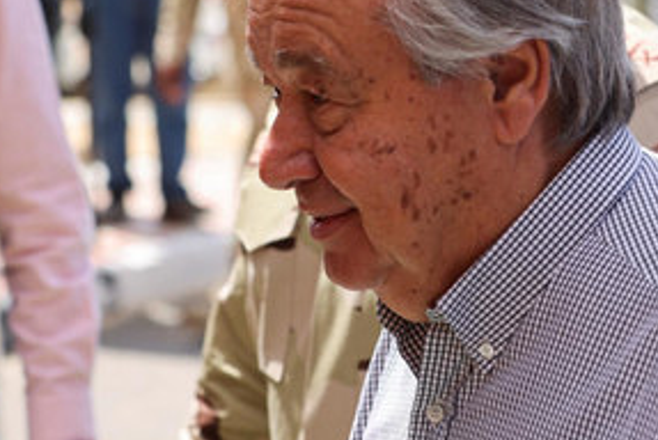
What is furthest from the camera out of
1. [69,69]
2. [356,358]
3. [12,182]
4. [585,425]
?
[69,69]

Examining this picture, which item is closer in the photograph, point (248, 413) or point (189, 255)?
point (248, 413)

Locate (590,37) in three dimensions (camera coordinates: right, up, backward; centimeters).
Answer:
(26, 18, -193)

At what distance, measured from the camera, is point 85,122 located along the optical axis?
1300 centimetres

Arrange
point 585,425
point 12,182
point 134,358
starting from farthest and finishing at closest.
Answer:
point 134,358 → point 12,182 → point 585,425

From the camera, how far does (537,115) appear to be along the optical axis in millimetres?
1926

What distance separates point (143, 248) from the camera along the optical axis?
8.75 meters

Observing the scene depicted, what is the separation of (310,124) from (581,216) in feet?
0.94

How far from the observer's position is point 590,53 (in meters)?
1.93

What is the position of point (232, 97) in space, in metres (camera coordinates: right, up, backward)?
(-0.74, 0.94, -14.98)

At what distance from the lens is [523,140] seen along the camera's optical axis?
192 centimetres

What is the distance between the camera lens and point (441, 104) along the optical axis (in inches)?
75.0

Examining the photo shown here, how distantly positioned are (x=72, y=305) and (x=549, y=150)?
1.34 meters

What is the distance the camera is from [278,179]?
197cm

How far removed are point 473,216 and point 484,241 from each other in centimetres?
3

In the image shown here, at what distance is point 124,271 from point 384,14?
6.49 m

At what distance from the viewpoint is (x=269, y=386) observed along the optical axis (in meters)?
2.50

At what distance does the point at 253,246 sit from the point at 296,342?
0.49 feet

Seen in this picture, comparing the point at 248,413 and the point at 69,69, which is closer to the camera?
the point at 248,413

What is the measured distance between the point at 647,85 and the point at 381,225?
53cm

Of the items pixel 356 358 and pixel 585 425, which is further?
pixel 356 358

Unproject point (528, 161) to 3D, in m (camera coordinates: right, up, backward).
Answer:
(0.20, 0.06, -1.93)

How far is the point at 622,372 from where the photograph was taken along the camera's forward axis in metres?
1.77
